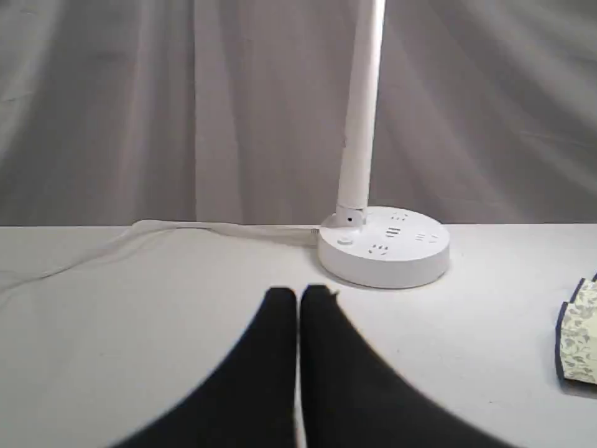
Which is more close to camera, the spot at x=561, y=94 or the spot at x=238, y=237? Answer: spot at x=238, y=237
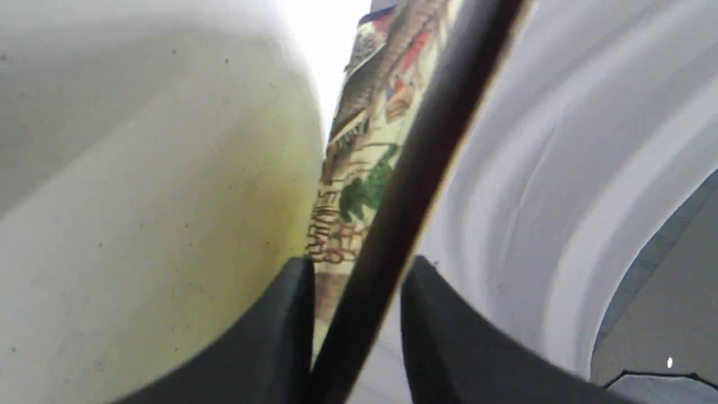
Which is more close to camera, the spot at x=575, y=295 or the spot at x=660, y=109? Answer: spot at x=660, y=109
